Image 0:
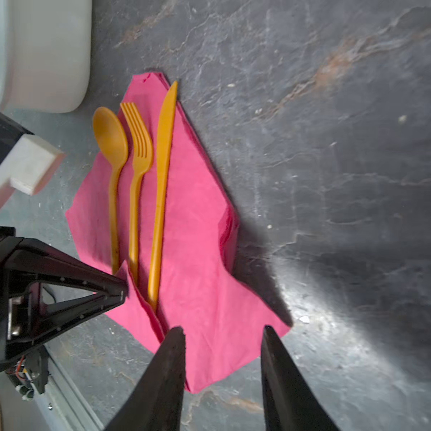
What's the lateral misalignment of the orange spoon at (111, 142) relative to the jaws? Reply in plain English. My estimate is 0.089 m to the left.
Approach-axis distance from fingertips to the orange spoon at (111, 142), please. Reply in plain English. Approx. 0.140 m.
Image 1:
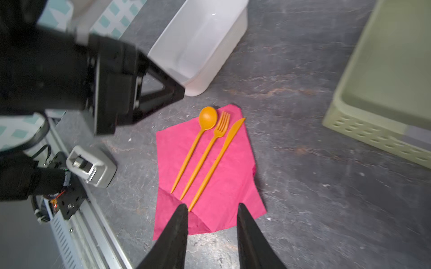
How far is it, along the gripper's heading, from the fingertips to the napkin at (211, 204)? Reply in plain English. Estimated 0.116 m.
